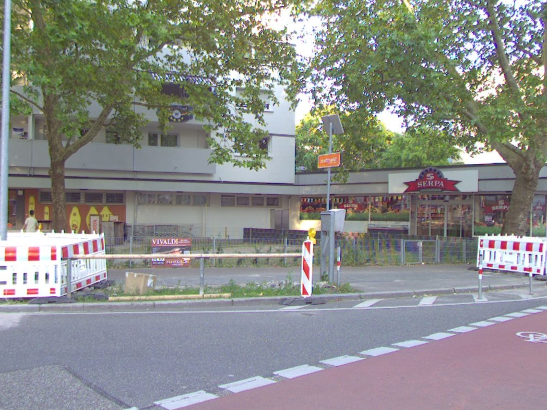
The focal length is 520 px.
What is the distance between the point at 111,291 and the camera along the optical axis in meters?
9.74

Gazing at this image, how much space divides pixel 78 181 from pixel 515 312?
21.7 meters

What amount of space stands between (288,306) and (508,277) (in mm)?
8522

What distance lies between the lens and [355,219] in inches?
1236

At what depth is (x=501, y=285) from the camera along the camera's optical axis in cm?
1372

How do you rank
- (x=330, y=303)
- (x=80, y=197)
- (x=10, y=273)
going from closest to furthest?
(x=330, y=303), (x=10, y=273), (x=80, y=197)

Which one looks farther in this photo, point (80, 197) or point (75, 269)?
point (80, 197)

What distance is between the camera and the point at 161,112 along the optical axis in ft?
81.7

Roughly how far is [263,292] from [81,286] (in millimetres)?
3621

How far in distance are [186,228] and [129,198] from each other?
12.1ft

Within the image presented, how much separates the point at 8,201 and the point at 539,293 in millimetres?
29749

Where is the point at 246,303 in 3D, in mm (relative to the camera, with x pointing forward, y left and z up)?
(9813, 524, -1807)

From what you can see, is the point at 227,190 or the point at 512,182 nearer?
the point at 512,182

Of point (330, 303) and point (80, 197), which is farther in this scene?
point (80, 197)

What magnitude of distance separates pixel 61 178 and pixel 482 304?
17.8 metres

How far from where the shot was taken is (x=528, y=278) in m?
15.4

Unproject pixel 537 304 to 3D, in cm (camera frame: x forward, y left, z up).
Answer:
(1063, -498, -184)

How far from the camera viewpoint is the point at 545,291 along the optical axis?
12.8m

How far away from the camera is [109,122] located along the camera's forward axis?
24088 mm

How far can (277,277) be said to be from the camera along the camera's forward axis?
13054 mm

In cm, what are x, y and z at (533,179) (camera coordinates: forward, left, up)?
(2288, -1048, 100)

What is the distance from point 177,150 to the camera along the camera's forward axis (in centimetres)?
2946

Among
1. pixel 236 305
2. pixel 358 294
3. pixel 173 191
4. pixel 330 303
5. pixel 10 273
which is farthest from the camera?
pixel 173 191
